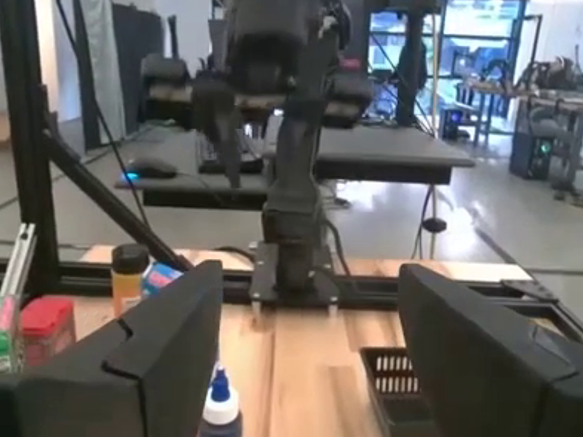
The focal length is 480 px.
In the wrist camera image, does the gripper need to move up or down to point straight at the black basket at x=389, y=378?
Seen from the hand camera, aiming at the black basket at x=389, y=378 calls for a shift down.
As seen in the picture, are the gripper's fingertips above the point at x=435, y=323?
Yes.
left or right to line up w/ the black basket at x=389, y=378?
With the gripper as reference, the black basket at x=389, y=378 sits to the right.
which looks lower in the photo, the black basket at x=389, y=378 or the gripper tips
In the photo, the black basket at x=389, y=378 appears lower than the gripper tips.
